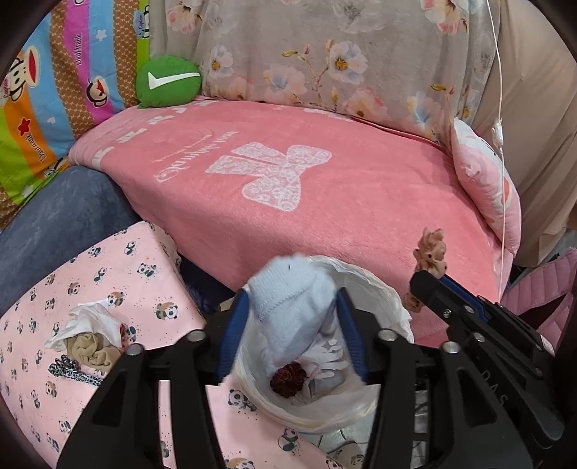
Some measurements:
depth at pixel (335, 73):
0.658 metres
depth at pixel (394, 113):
0.685 metres
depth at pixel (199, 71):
0.815 metres
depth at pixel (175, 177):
0.400 metres
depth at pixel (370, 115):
0.742 metres
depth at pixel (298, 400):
0.360 metres
